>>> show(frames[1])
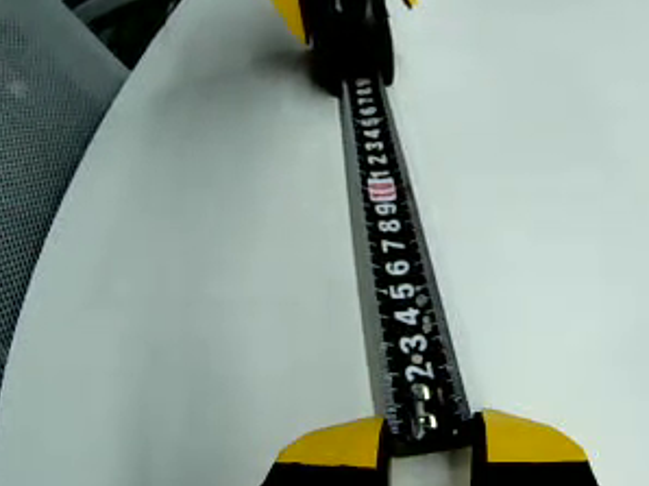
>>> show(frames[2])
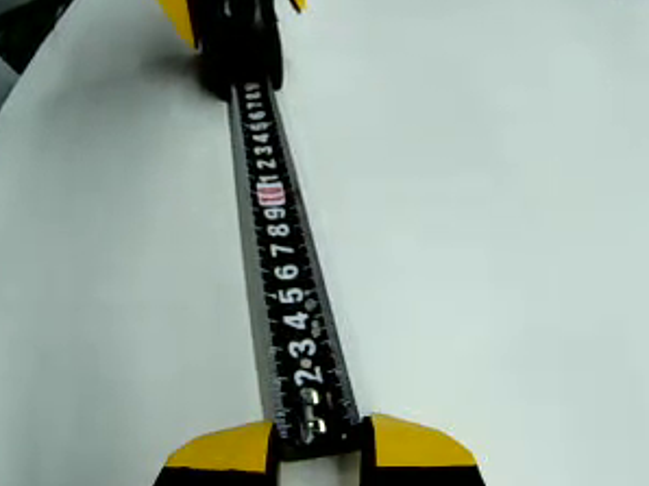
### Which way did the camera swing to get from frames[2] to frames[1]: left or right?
left

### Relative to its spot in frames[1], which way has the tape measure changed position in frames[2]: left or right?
left

